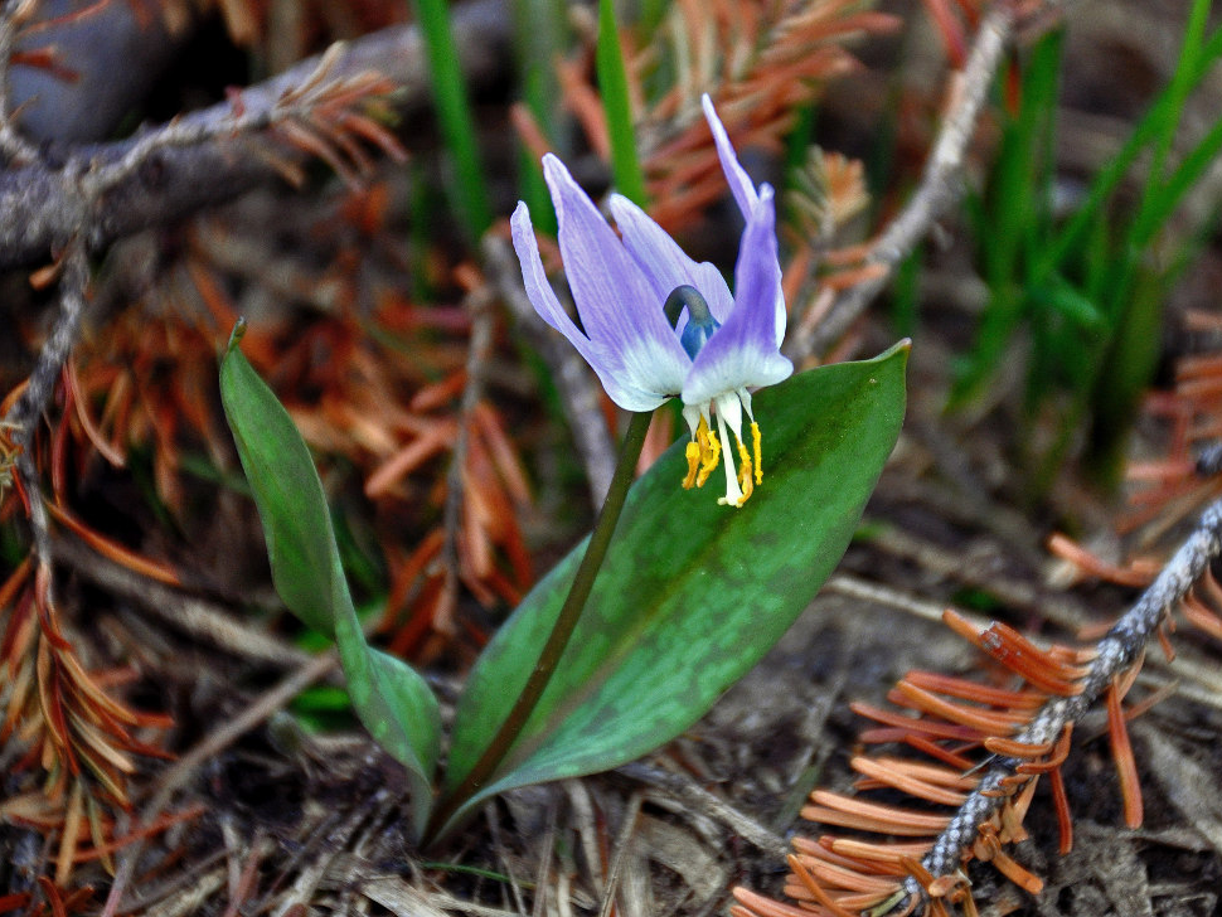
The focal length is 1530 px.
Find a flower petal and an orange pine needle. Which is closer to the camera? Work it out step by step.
Flower petal: pixel (614, 300), depth ≈ 19.8 cm
Orange pine needle: pixel (1124, 758), depth ≈ 23.1 cm
Comparison: 19.8 < 23.1
Answer: flower petal
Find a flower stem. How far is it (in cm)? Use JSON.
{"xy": [556, 634], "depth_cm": 21.8}
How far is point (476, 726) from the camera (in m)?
0.24
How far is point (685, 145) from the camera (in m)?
0.30
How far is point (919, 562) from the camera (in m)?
0.31
